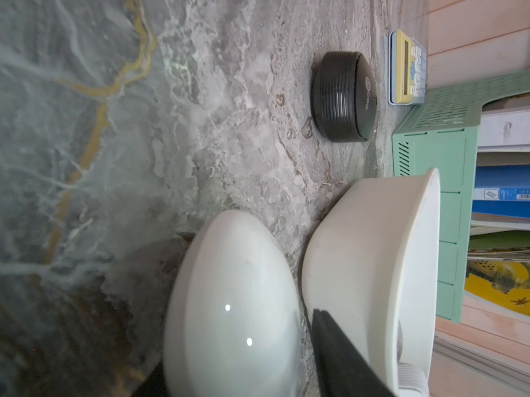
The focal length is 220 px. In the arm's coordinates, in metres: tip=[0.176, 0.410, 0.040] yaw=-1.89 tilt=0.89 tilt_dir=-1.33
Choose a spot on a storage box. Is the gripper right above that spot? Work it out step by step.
Storage box: pixel (355, 257)
Going straight down, the gripper lands at: (226, 299)
Offset right in the image ≈ 0.065 m
Offset up in the image ≈ 0.015 m
Image right, in the arm's axes = (cos(yaw), sin(yaw)) = (cos(-1.89), sin(-1.89)) = (-0.314, -0.949)
Image up, in the arm's axes = (-sin(yaw), cos(yaw)) = (0.949, -0.314)
Move = offset right · image right + offset up · image up = 0.065 · (-0.314, -0.949) + 0.015 · (0.949, -0.314) = (-0.006, -0.066) m
Goal = tip + move = (0.176, 0.410) + (-0.006, -0.066) = (0.170, 0.344) m
Distance to move = √((-0.006)² + (-0.066)²) = 0.066 m
Lined up (within 0.02 m)? 0.066 ≥ 0.02, so no
